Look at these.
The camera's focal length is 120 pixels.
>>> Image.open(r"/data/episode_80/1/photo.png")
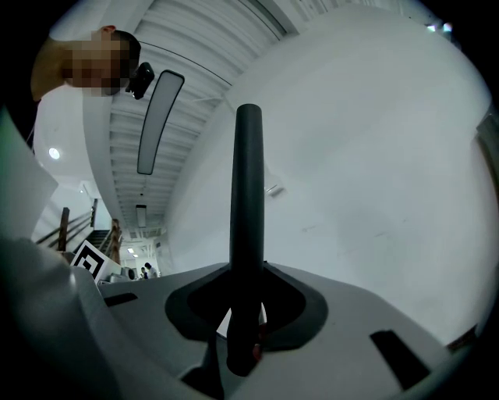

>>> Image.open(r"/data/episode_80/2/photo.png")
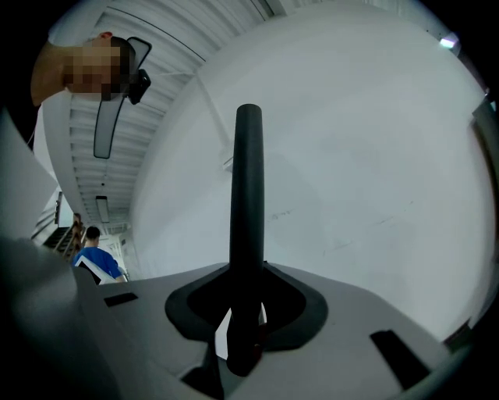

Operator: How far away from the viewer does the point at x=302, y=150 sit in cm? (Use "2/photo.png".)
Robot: 33.3
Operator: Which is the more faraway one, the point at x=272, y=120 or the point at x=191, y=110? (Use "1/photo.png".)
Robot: point at x=191, y=110
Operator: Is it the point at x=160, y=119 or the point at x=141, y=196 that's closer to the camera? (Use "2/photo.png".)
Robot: point at x=160, y=119
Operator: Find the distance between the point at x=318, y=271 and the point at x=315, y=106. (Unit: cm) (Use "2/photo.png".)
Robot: 53.0
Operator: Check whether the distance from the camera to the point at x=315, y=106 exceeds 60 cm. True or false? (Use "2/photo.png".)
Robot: false
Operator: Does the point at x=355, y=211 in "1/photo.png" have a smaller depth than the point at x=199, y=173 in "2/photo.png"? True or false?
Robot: true
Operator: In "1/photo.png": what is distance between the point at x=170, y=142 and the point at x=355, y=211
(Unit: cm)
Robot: 201.6
